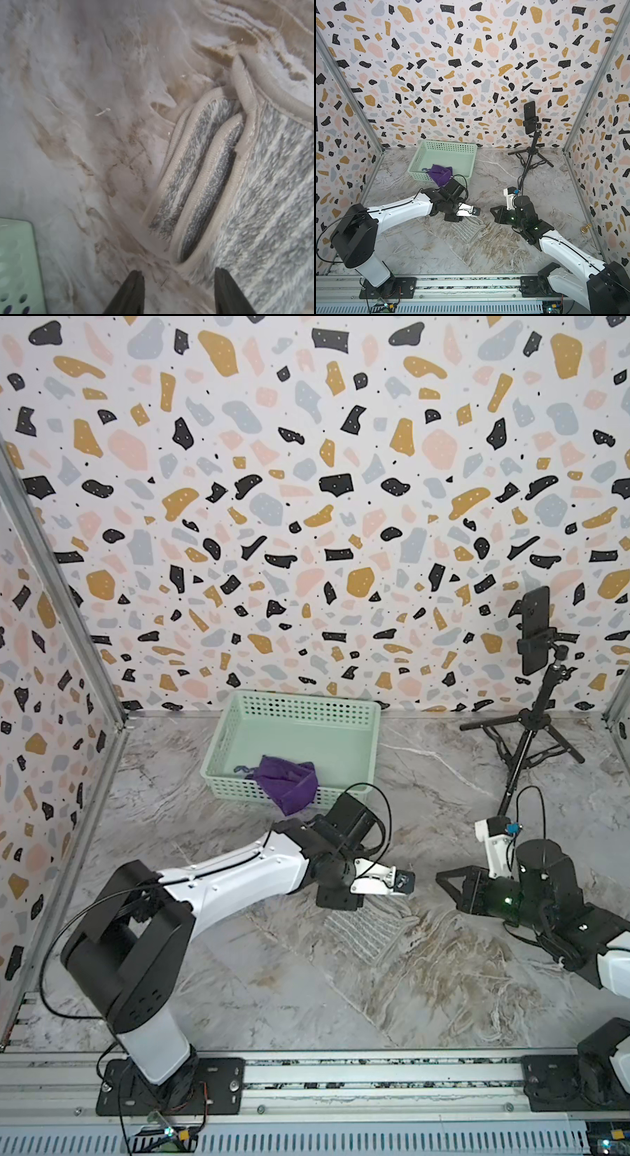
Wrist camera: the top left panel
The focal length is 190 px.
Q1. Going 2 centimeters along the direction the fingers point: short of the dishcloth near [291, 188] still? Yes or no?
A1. Yes

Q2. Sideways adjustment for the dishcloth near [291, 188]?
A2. It comes to 7 centimeters right.

